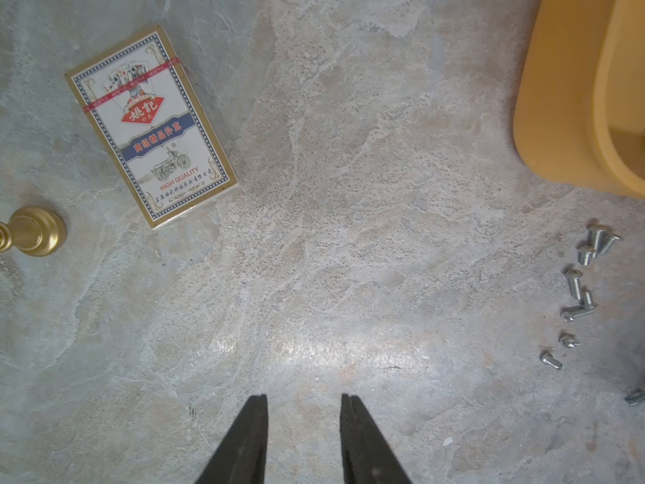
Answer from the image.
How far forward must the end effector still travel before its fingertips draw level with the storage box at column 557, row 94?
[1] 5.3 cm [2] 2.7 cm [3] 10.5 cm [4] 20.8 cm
[3] 10.5 cm
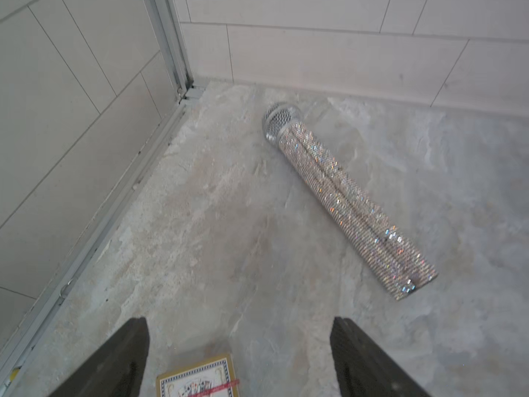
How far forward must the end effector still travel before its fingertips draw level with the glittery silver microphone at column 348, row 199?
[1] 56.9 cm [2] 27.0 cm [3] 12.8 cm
[3] 12.8 cm
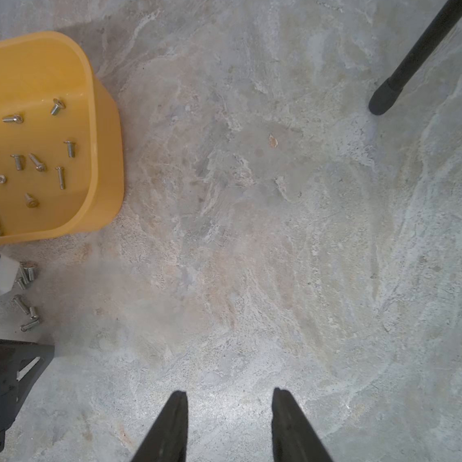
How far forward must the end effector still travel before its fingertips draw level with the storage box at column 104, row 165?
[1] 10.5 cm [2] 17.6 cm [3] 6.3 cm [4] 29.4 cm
[2] 17.6 cm
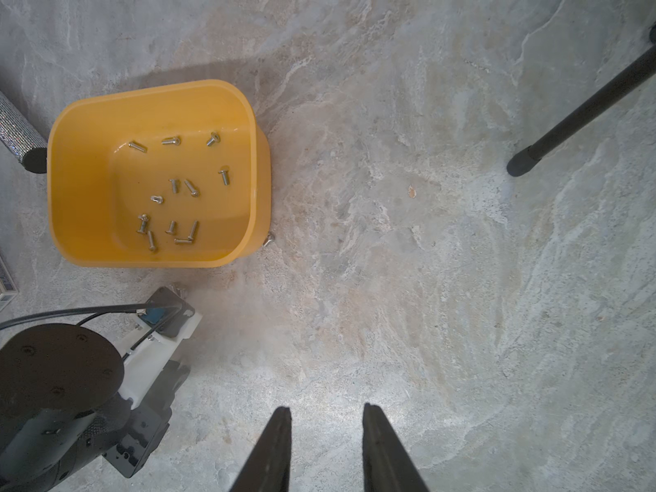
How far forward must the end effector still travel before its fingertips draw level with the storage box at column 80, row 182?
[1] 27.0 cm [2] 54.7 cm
[1] 27.0 cm
